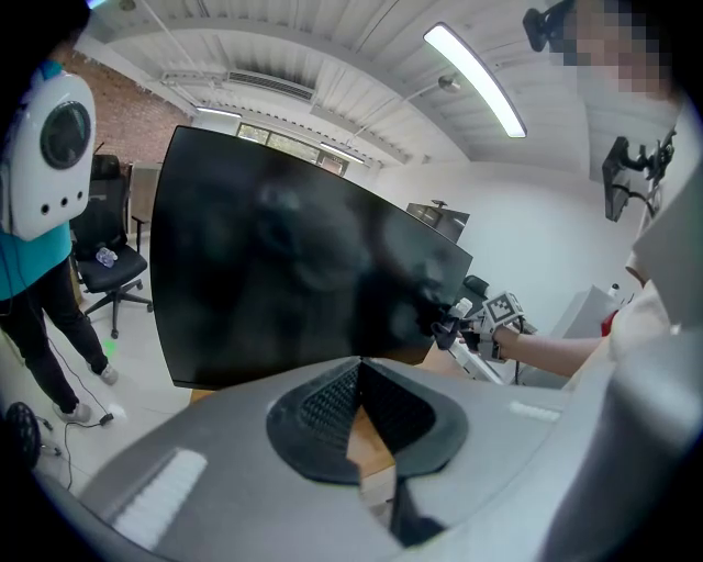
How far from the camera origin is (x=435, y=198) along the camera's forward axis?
259.8 cm

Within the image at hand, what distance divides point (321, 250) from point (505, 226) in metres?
2.42

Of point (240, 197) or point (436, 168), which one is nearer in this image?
point (240, 197)

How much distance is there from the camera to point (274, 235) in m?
0.18

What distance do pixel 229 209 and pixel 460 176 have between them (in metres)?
3.22

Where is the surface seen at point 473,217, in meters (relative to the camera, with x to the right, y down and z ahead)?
(1.681, -0.851, 1.955)

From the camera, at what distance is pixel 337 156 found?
4.43 metres

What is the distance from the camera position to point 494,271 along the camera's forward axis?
5.341 feet

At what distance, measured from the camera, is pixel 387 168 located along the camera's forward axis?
13.620 feet

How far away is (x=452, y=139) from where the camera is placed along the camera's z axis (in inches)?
67.60

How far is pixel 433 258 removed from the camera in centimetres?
31.0

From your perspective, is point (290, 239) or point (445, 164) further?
point (445, 164)

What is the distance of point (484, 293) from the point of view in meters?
1.62

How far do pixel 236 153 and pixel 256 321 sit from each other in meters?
0.20

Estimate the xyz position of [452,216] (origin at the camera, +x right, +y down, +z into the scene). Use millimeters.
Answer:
(1239, -781, 1851)

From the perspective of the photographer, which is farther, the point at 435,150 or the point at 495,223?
the point at 435,150

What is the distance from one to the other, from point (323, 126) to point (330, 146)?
632mm

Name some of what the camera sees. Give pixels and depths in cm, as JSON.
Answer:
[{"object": "screen", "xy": [287, 274], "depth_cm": 19.9}]
